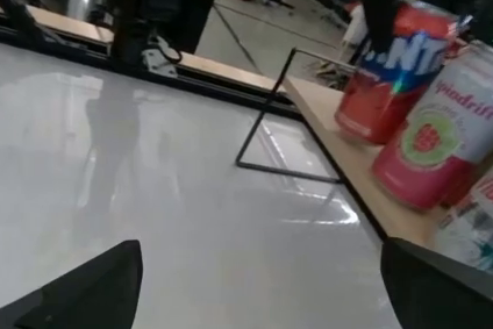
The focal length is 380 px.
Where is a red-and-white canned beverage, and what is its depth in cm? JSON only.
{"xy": [466, 113], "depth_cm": 26.7}
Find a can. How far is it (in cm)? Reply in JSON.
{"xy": [394, 74], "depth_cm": 32.5}
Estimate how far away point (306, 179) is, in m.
0.596
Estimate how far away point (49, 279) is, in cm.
30.7
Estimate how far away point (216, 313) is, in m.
0.346
